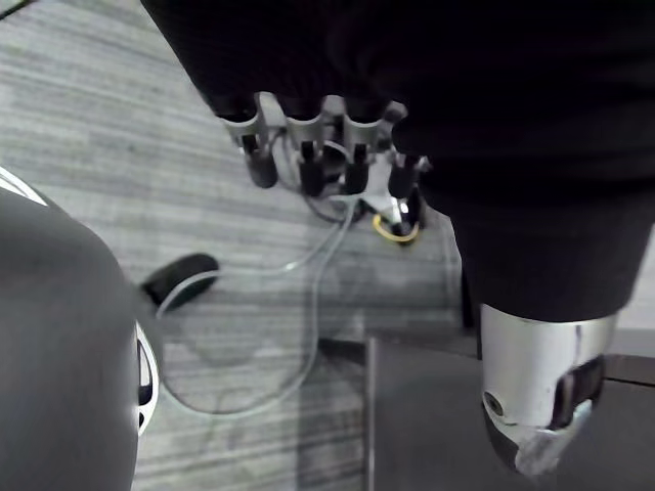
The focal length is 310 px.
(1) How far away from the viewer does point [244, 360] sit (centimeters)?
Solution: 56.3 centimeters.
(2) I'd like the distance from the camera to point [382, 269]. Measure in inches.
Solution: 28.9 inches.
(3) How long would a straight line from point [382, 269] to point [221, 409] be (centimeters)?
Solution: 43.6 centimeters.
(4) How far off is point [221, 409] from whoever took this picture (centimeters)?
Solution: 53.5 centimeters.
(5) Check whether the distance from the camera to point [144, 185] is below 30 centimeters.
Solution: No.
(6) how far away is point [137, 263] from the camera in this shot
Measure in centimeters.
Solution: 51.6 centimeters.
